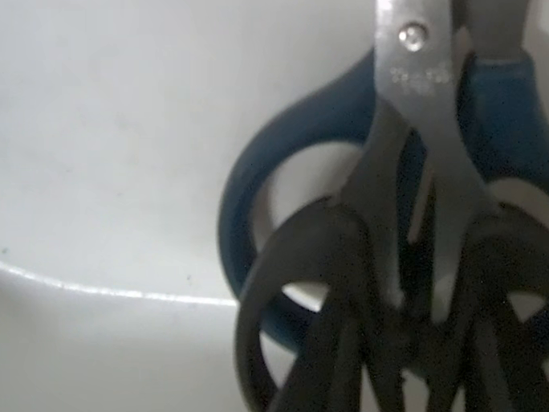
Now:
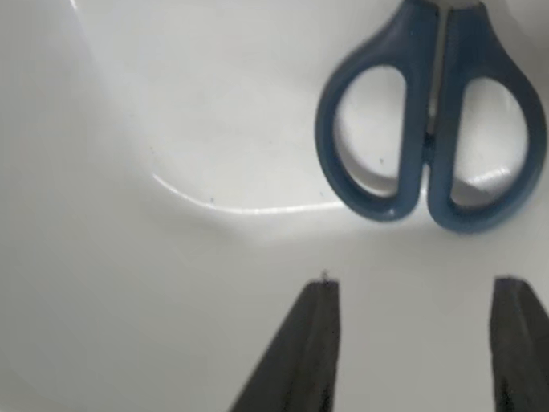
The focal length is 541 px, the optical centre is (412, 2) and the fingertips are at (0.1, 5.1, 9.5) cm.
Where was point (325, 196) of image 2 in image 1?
[198, 291]
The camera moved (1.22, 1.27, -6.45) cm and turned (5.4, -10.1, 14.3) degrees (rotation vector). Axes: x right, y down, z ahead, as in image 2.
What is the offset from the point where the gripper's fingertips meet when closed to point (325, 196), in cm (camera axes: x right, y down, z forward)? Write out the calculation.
Same point in image 1: (198, 291)
Lens distortion: small
Without the rotation = (198, 291) rotated by (-5.4, 10.1, -14.3) degrees = (376, 380)
Disparity in y = 380 - 196 = 184 px
Pixels from centre = 380 - 2 = 378 px
Depth = (focal length * move down - pixels from centre * move ahead) / disparity = (541 * 1.27 - 378 * (-6.45)) / 184 = (687.07 - (-2438.1)) / 184 = 3125.17 / 184 = 17.0 cm
Right of the camera ≈ -2.8 cm
Down from the camera ≈ 5.7 cm
From the fingertips = (right, down, depth) - fingertips = (-2.8, 5.7, 17.0) - (0.1, 5.1, 9.5) = (-2.9, 0.6, 7.5) cm
Between the fingers? no
